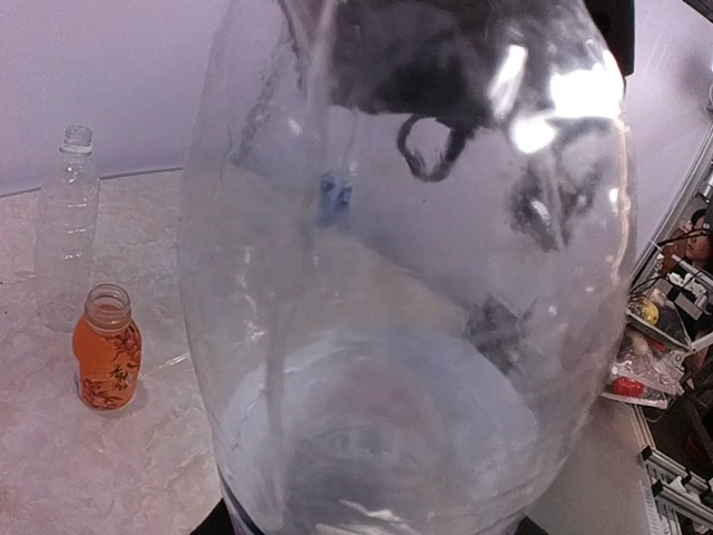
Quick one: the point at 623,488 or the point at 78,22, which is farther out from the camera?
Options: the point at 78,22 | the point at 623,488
the point at 623,488
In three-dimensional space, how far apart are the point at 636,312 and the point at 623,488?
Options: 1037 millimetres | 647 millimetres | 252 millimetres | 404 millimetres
404 millimetres
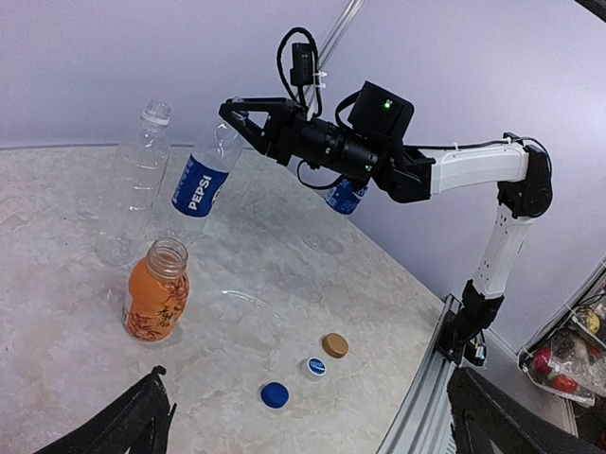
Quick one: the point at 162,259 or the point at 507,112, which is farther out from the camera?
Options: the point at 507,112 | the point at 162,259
the point at 507,112
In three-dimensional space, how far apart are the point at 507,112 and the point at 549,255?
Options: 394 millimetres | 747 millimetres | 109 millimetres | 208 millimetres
394 millimetres
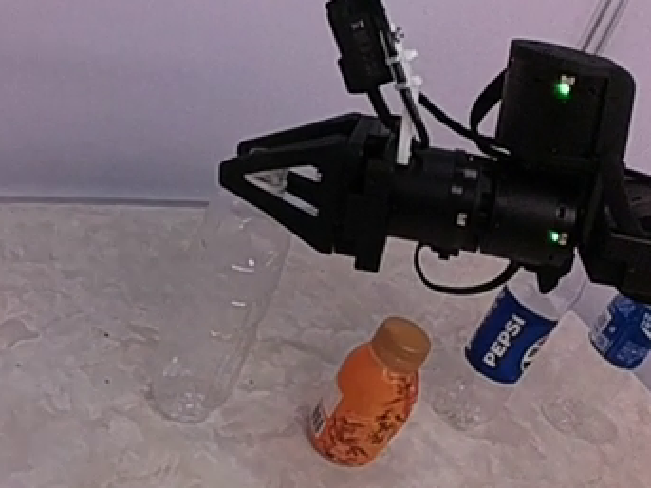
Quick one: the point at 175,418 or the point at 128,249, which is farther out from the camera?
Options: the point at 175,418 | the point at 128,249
the point at 128,249
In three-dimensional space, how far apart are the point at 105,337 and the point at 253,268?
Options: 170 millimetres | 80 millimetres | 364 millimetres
170 millimetres
